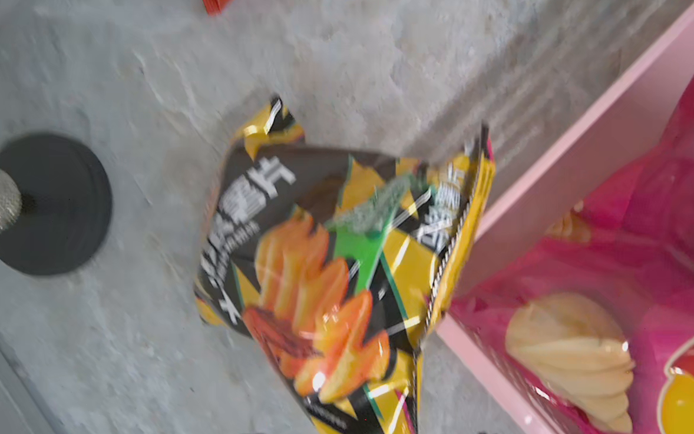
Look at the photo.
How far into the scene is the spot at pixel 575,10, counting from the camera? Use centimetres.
Roughly 27.6 cm.
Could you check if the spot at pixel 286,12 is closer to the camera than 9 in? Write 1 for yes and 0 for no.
0
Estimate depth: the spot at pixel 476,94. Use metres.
Roughly 0.288 m.
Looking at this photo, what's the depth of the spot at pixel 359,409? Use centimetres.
Roughly 17.1 cm.
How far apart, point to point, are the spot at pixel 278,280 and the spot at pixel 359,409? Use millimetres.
Roughly 64 mm.
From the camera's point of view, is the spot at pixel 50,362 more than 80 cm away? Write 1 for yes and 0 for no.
0
